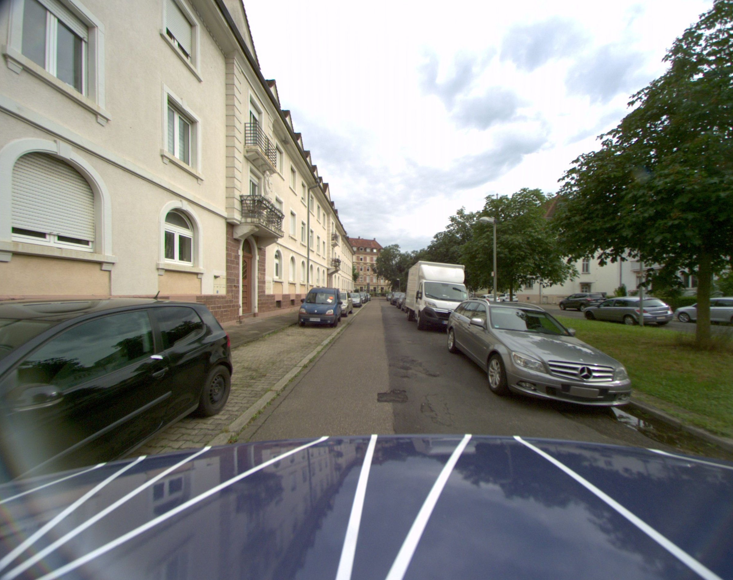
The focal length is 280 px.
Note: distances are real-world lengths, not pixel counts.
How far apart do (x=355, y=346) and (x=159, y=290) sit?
5555mm

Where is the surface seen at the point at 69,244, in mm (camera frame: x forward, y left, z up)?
(5470, 5623, 847)

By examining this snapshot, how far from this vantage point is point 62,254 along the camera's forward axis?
17.7ft

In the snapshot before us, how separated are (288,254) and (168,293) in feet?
32.8

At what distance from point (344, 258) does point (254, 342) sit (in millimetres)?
40531

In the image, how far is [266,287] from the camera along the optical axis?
46.9 ft

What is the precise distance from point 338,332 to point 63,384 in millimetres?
9530

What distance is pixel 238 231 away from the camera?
1096 cm

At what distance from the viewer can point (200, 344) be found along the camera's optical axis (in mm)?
3422

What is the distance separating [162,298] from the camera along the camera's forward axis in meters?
7.61

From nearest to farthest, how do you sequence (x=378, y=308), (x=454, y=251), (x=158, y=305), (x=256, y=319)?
(x=158, y=305)
(x=256, y=319)
(x=454, y=251)
(x=378, y=308)

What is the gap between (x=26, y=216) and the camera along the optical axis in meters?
4.83

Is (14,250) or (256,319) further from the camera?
(256,319)

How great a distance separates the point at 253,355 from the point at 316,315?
178 inches

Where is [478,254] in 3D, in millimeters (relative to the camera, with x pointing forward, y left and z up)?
(15114, -6193, 1928)

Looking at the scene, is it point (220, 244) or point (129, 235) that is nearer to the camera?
point (129, 235)

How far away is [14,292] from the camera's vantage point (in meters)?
4.59

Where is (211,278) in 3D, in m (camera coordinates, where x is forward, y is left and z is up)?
(9.68, 5.30, 0.38)

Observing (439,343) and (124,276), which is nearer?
(124,276)

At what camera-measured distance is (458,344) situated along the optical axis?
6342mm

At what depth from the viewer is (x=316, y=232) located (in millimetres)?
25549

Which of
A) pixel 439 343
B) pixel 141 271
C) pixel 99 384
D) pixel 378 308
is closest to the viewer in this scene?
pixel 99 384

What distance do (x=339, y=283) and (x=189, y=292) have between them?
32095 mm
